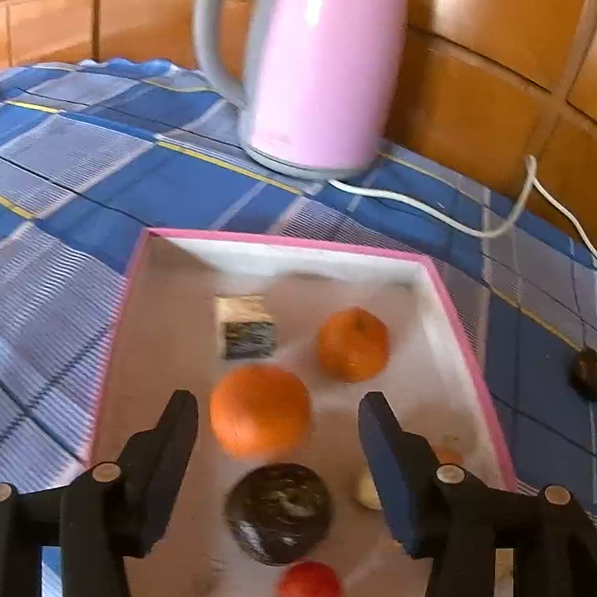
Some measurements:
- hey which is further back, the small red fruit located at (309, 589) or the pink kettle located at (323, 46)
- the pink kettle
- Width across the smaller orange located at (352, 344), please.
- about 3.8 centimetres
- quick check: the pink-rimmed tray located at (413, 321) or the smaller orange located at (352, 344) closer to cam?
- the smaller orange
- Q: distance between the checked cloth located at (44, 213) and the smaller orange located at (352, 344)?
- about 25.7 centimetres
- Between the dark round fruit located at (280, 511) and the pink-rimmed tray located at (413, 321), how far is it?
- about 15.7 centimetres
